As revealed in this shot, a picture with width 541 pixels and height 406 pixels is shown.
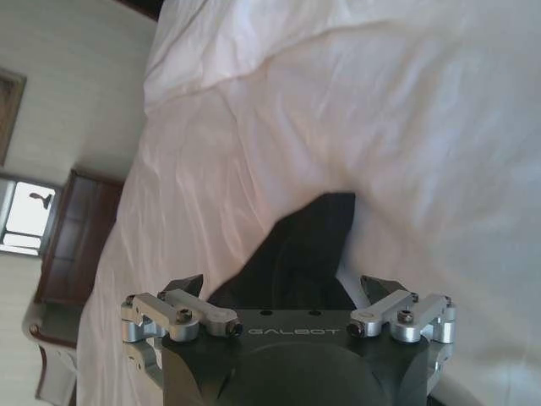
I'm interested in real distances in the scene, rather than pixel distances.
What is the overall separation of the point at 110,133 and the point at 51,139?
485 mm

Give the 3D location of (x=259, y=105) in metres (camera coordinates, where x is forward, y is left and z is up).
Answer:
(0.453, 0.011, 0.137)

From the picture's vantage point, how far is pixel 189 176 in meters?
0.659

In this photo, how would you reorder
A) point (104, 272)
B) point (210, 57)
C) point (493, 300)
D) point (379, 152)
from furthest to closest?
1. point (104, 272)
2. point (210, 57)
3. point (379, 152)
4. point (493, 300)

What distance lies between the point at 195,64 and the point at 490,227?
2.367ft

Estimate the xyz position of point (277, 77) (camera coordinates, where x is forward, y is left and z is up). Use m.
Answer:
(0.440, -0.014, 0.171)

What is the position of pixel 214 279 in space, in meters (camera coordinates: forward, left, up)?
(0.475, 0.075, -0.106)

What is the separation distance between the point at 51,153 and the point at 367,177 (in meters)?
3.385

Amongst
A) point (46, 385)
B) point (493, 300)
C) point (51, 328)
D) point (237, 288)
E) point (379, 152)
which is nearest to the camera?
point (493, 300)

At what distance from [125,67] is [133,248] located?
273.1cm

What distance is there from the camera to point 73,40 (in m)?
2.869

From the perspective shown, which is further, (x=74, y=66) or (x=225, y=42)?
(x=74, y=66)

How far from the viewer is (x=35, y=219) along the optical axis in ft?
9.726

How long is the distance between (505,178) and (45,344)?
10.567 feet

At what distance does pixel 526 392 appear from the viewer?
16.4cm

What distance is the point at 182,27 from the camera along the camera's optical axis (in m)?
0.750

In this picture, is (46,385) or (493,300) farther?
(46,385)

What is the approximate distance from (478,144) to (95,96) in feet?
11.281

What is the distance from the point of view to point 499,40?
0.675 ft

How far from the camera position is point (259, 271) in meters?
0.343

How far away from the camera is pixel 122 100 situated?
3.137 meters

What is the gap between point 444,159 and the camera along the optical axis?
0.727 ft

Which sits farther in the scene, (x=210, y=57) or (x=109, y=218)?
(x=109, y=218)
